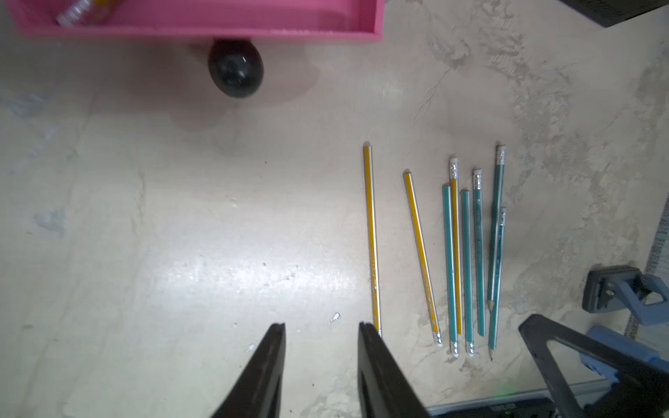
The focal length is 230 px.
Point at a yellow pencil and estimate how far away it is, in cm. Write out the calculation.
Pixel: (407, 173)
Opposite edges: (406, 170), (438, 346)
Size in pixels = √((438 − 406)² + (346 − 170)²) = 179 px
True size ≈ 18.6 cm
Depth = focal length × true size ÷ size in pixels = 230 × 18.6 ÷ 179 = 23.9 cm
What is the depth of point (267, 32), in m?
0.12
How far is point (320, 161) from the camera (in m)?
0.20
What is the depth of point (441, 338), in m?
0.26
